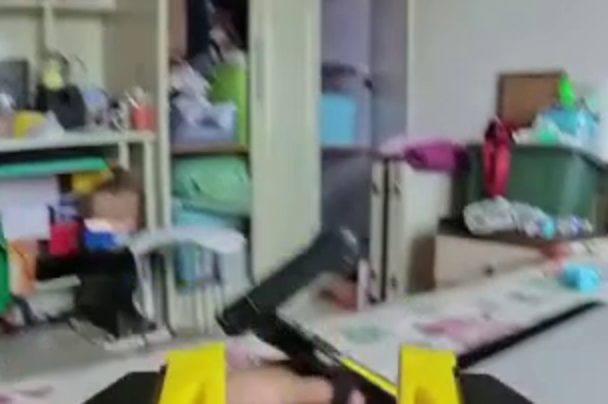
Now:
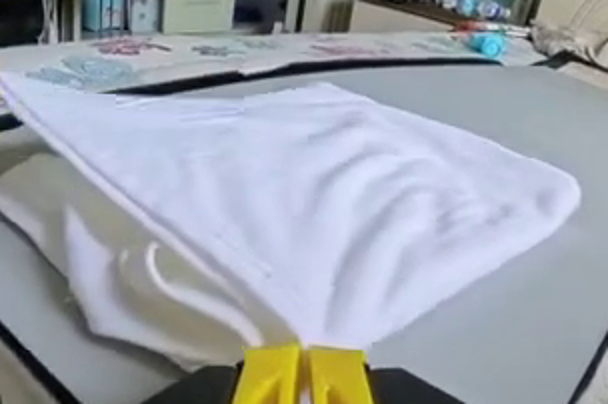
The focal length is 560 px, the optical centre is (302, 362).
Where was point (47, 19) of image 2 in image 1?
[141, 277]
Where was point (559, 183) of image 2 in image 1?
out of view
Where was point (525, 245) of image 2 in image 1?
out of view
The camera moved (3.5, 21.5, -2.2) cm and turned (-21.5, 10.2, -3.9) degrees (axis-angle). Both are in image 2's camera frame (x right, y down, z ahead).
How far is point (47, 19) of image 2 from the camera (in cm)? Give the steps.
Same point in image 1: (141, 277)
Lens distortion: too large to triangulate
Depth by eye: about 233.2 cm
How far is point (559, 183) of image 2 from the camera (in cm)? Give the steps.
Same point in image 1: out of view, so can't triangulate
Depth by eye: about 52.3 cm
